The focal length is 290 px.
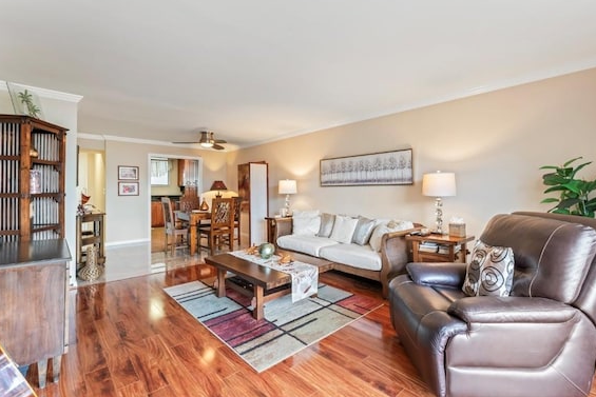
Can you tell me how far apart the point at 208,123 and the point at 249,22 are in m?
3.20

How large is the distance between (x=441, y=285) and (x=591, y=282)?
871 mm

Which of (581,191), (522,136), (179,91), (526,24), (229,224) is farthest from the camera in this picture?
(229,224)

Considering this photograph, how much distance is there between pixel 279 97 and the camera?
141 inches

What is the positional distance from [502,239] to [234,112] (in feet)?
11.9

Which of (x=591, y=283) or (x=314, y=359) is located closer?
(x=591, y=283)

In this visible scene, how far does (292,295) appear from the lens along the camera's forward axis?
279 cm

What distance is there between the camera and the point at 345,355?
2.05 meters

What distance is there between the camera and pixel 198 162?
7.47 metres

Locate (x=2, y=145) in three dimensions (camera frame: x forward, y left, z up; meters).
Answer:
(2.75, 2.68, 0.48)

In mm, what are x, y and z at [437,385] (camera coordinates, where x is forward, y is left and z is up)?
(1499, -749, -1007)

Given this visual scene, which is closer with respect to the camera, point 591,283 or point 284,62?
point 591,283

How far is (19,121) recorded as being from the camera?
2776 millimetres

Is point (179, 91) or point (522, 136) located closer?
point (522, 136)

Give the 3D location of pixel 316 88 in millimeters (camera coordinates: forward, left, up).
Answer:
(3292, -224, 1253)

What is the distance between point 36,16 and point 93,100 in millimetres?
1961

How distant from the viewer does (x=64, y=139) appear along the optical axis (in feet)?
10.8

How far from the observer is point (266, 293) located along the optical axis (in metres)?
2.81

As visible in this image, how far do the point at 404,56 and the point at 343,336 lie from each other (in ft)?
7.97

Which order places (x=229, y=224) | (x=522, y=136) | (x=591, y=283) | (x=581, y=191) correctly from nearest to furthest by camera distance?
(x=591, y=283) → (x=581, y=191) → (x=522, y=136) → (x=229, y=224)

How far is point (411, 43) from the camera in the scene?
226 cm

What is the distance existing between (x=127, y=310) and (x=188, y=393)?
156cm

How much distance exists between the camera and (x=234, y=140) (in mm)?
6479
